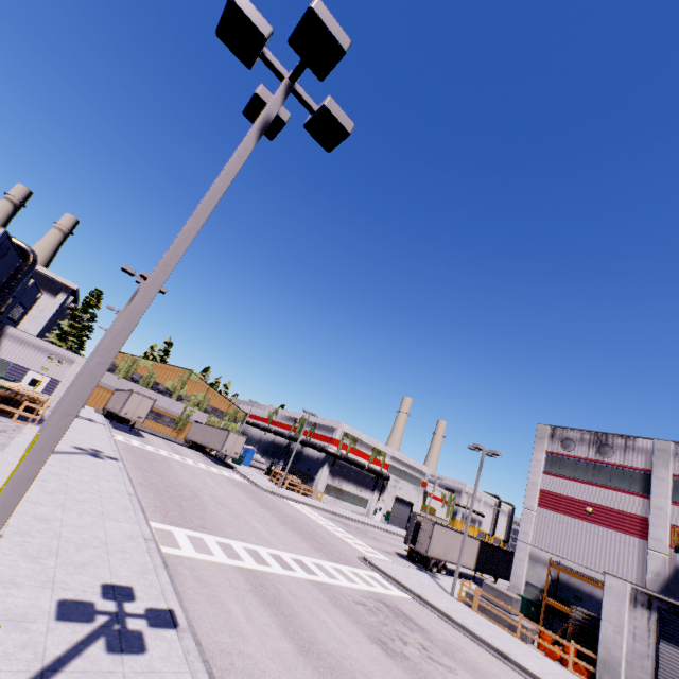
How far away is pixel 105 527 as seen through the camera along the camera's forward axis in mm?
11234

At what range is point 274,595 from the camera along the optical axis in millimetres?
12133

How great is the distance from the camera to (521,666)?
14.8 meters

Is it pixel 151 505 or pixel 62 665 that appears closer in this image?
pixel 62 665

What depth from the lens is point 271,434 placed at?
6388 cm

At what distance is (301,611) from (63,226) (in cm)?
7771

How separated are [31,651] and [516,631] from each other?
23155 mm

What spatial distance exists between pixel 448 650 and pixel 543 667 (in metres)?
5.96

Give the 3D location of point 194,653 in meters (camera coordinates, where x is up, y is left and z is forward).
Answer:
(-6.57, 3.03, 7.11)

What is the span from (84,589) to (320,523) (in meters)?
26.0

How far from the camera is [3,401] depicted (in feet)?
68.2

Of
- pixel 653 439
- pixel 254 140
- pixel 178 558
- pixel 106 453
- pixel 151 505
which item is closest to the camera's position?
pixel 254 140

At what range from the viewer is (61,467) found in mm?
15422

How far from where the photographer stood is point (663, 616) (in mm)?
15781

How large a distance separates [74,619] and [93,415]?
37670mm

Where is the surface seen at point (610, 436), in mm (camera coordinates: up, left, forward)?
(-7729, -21583, 27031)

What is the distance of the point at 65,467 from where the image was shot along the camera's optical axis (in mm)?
15672

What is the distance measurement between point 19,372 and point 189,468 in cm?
1552

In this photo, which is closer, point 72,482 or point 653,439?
point 72,482

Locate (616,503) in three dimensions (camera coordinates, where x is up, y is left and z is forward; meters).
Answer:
(-11.96, -20.24, 24.77)

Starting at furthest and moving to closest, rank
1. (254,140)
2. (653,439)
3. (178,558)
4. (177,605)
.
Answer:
(653,439)
(178,558)
(177,605)
(254,140)

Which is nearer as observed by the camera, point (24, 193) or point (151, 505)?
point (151, 505)

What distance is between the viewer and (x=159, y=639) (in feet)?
23.4
